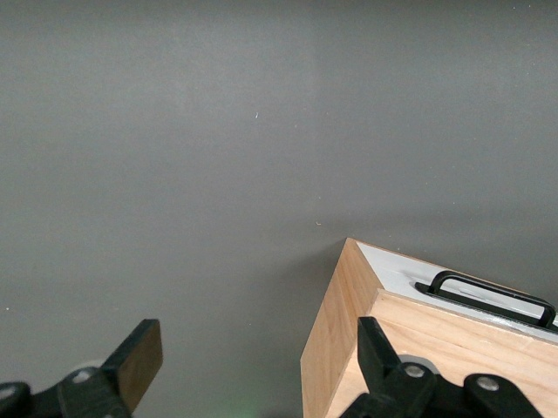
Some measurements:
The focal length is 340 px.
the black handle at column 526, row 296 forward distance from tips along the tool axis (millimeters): 256
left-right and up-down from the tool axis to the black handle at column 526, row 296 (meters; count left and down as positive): (-0.320, 0.067)
